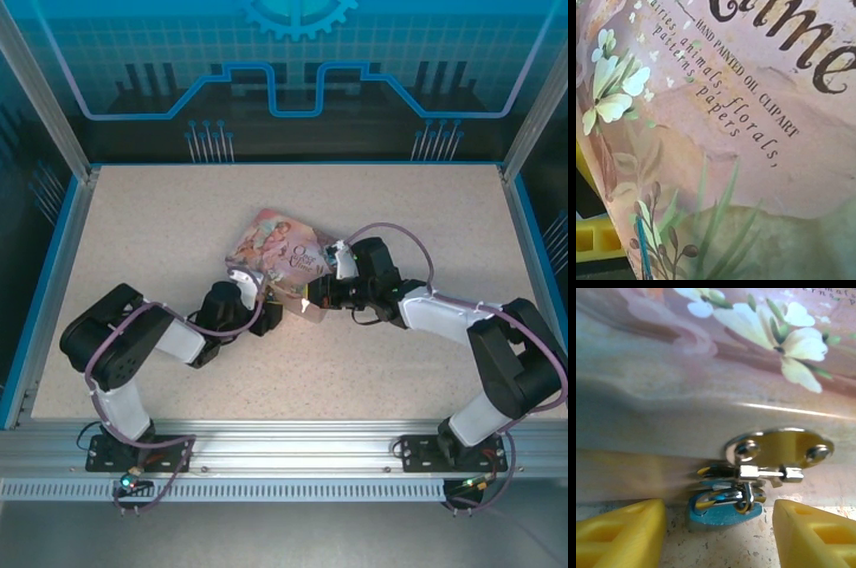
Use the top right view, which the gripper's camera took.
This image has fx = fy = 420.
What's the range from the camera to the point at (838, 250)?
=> 0.078 m, roughly.
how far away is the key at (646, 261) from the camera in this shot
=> The depth is 0.107 m.
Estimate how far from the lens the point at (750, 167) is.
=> The camera is 0.093 m from the point at (750, 167).
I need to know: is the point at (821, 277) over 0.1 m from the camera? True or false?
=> False
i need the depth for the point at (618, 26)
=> That's 0.135 m.
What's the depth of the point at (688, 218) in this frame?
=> About 0.101 m.
